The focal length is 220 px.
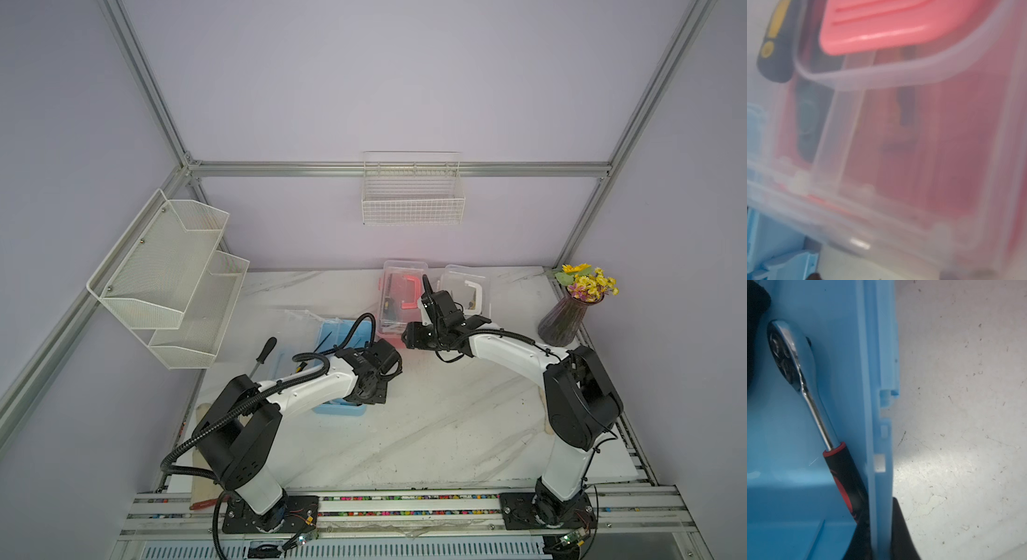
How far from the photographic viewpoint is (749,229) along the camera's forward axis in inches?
6.19

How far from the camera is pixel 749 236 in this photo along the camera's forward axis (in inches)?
6.17

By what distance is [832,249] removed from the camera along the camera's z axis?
20.1cm

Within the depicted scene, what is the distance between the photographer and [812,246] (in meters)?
0.207
